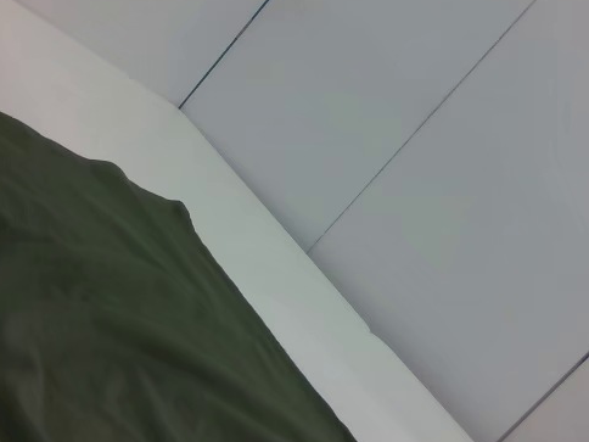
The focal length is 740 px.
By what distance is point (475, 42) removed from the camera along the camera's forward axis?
106.4 cm

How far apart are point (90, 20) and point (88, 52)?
1.87 inches

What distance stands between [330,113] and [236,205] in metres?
0.247

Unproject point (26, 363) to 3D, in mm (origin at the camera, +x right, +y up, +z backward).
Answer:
(-123, -65, -338)

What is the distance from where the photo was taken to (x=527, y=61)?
40.20 inches

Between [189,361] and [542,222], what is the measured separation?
0.629 metres

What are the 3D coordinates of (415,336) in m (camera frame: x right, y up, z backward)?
(0.162, -0.155, -1.001)

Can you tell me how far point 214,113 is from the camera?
49.67 inches

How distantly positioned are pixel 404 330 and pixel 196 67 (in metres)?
0.575

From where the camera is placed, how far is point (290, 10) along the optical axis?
122.3 centimetres

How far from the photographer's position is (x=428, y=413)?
851 millimetres

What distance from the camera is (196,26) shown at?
120.7 cm

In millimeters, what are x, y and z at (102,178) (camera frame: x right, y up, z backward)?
(-170, 38, -654)

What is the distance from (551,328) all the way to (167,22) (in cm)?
72.4

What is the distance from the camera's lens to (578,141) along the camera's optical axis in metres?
0.963

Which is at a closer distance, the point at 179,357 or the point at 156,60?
the point at 179,357

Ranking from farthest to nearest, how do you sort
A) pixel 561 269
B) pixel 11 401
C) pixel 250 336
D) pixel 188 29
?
pixel 188 29 > pixel 561 269 > pixel 250 336 > pixel 11 401

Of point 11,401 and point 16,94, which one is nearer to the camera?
point 11,401

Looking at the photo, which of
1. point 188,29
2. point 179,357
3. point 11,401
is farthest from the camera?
point 188,29

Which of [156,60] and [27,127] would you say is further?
[156,60]

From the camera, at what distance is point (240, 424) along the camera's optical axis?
17.50 inches

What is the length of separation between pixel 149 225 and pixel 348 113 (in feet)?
1.838

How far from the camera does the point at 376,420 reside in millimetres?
684
